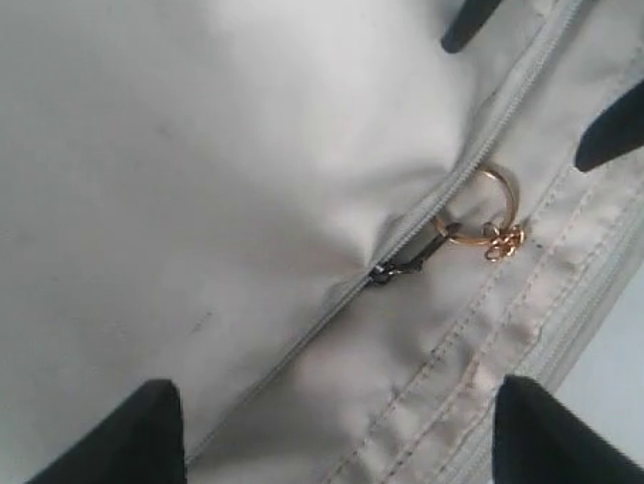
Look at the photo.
Operator: How far must the fingertips go to be at the bag near (162,146)?
Robot: 11.4 centimeters
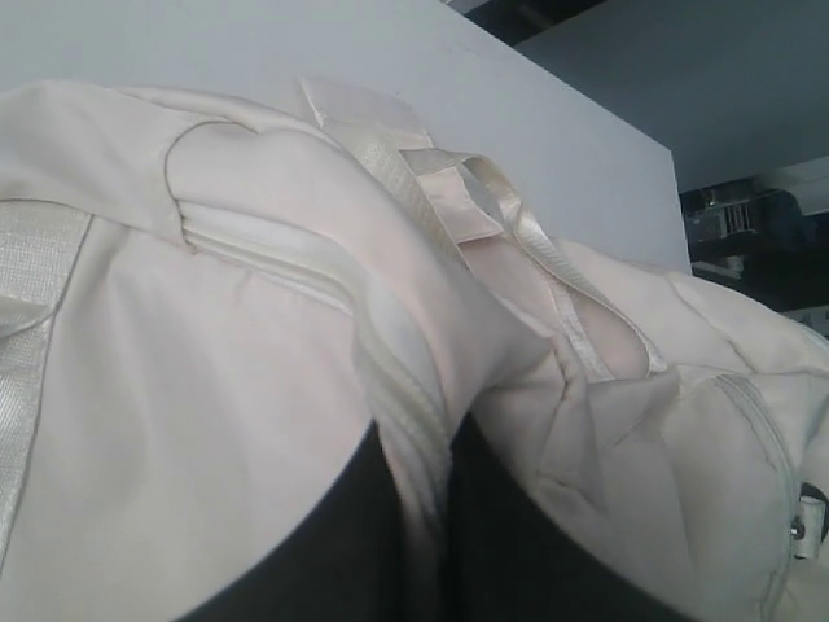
Operator: How far must the fingertips go to be at the strap near (42,233)?
Robot: 15.6 centimeters
